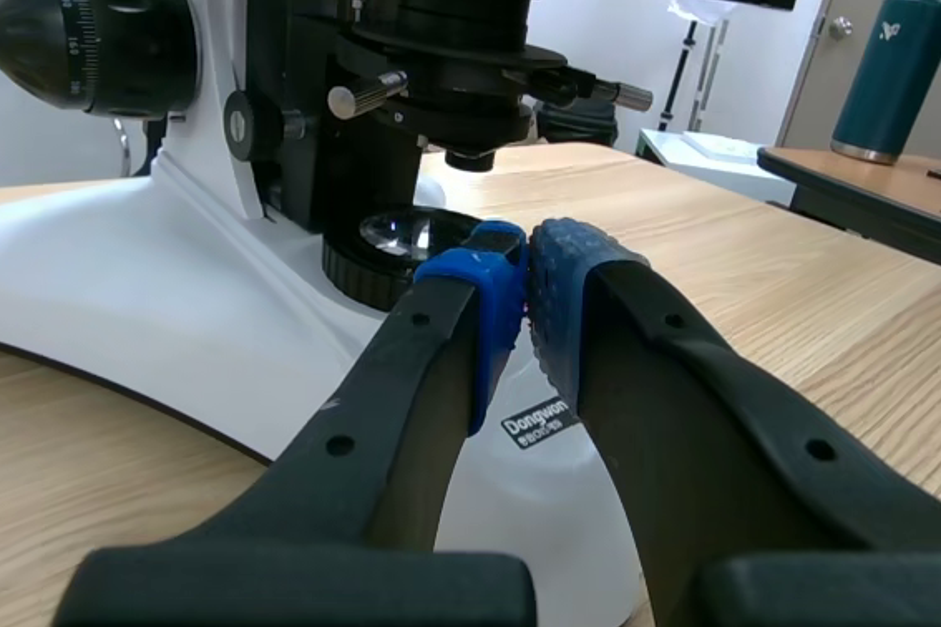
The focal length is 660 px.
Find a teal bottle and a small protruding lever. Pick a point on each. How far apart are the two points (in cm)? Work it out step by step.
Teal bottle: pixel (918, 20), depth ≈ 87.0 cm
Small protruding lever: pixel (360, 97), depth ≈ 13.7 cm
Gap in the image plane ≈ 68.7 cm
Depth gap = 87.0 − 13.7 = 73.3 cm
Straight-line distance = √(gap in the image plane² + depth gap²) = √(68.7² + 73.3²) = 100.5 cm
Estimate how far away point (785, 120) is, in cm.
283.8
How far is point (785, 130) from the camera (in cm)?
284.8
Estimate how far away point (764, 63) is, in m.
2.772
